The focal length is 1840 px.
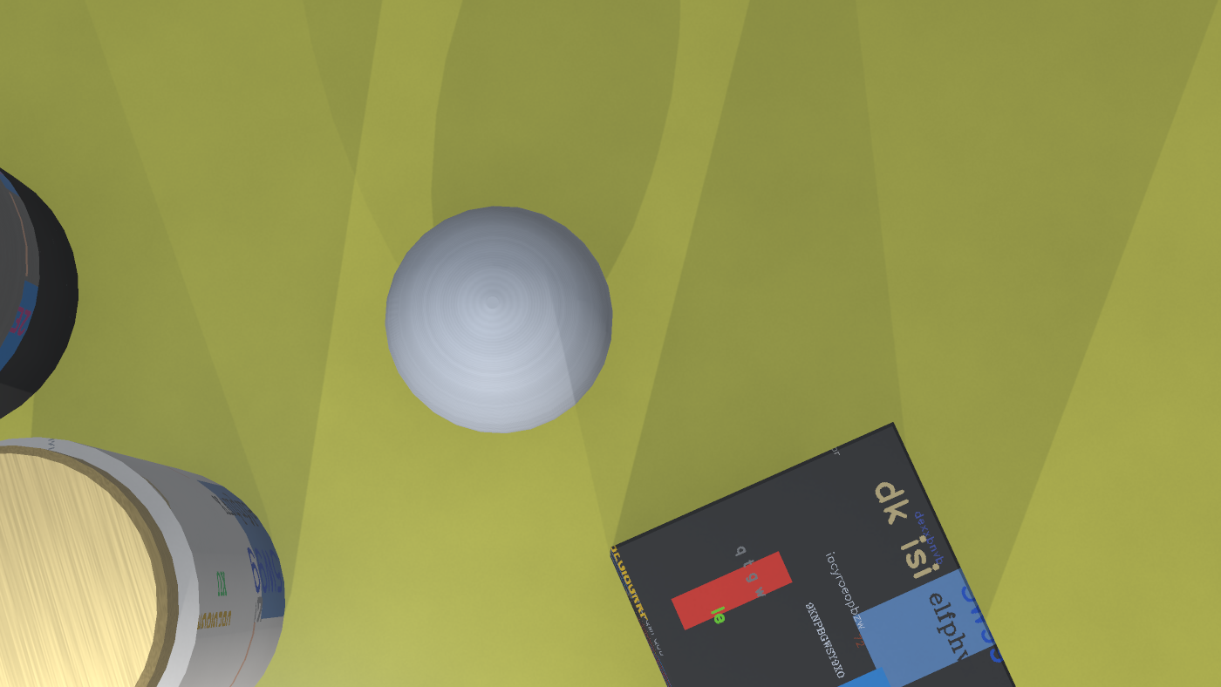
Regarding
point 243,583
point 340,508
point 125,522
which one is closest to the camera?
point 125,522

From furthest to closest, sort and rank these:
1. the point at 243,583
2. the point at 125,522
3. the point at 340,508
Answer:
the point at 340,508 → the point at 243,583 → the point at 125,522

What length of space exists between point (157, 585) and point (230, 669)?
80mm

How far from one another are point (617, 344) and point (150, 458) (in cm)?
14.9

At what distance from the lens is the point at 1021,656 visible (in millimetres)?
561

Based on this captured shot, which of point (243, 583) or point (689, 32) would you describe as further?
point (689, 32)

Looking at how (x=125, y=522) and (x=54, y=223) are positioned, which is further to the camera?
(x=54, y=223)

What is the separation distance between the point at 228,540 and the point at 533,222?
0.123m

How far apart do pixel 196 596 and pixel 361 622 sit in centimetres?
12.7

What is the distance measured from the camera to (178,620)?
0.436 metres

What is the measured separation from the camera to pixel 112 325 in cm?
57.4

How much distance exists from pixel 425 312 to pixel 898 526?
0.544ft

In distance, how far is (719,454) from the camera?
56.9 cm

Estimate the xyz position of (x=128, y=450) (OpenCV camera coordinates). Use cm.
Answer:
(-14.9, 3.3, 56.9)

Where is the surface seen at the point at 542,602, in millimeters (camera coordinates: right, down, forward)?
(-21, 79, 563)

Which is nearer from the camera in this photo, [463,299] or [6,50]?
[463,299]

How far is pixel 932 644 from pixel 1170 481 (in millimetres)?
197

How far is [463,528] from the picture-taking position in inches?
22.28

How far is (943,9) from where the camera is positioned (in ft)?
1.926

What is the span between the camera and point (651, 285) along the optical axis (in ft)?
1.888

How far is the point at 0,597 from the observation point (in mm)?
421

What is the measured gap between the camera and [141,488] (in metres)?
0.442

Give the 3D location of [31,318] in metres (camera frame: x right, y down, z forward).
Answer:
(-0.168, -0.007, 0.535)
